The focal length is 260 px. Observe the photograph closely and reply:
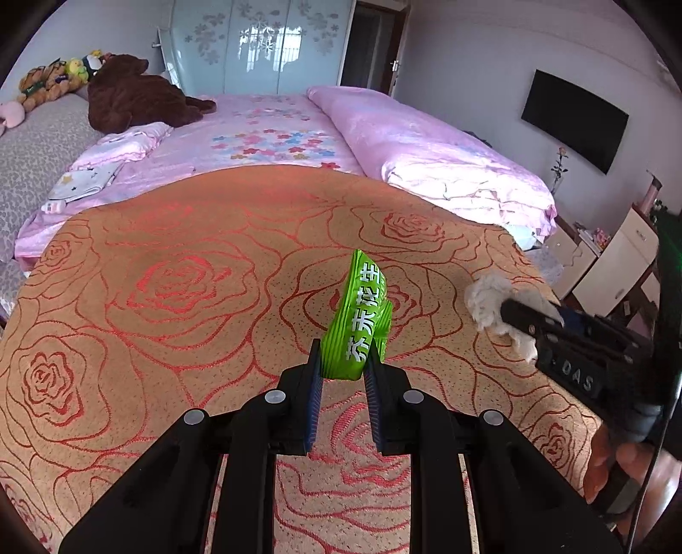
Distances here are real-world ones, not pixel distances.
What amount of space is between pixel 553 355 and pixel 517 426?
7.7 cm

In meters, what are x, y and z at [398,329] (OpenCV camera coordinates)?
(0.040, 0.031, 0.175)

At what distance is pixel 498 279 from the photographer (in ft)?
0.584

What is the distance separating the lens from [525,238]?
79.3 centimetres

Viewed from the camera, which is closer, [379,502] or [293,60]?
[379,502]

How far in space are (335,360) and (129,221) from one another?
0.252m

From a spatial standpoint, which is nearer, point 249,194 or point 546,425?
point 546,425

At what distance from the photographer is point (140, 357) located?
4.79 inches

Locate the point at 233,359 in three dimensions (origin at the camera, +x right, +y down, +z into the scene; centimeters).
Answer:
(-6.2, 4.3, 13.8)

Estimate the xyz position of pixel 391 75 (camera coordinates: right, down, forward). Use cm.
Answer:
(67.1, -278.2, 265.4)

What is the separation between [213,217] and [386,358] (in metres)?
0.196

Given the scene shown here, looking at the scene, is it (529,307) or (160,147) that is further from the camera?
(160,147)

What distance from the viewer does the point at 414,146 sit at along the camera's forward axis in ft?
1.920

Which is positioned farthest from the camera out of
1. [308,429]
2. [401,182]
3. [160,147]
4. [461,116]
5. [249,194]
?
[461,116]

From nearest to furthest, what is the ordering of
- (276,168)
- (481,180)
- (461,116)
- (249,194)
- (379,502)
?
(379,502), (249,194), (276,168), (481,180), (461,116)

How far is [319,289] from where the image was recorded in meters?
0.187

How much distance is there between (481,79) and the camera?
1743mm

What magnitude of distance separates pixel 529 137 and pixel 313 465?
8.171 feet

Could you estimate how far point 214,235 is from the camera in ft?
0.676

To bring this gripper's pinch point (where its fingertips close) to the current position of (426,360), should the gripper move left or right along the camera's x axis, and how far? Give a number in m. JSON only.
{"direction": "right", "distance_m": 0.057}

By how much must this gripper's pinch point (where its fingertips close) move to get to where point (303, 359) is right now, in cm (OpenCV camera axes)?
(-2.1, 0.9, 1.7)

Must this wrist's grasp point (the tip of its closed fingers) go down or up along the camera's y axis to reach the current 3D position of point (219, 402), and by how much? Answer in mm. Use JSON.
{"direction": "down", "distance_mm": 28}

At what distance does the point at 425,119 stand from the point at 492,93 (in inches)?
67.66

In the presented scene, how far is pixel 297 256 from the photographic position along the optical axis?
205 mm

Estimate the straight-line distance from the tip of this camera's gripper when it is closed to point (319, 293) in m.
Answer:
0.062

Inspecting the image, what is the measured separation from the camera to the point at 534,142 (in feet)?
4.853

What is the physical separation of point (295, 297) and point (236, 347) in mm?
54
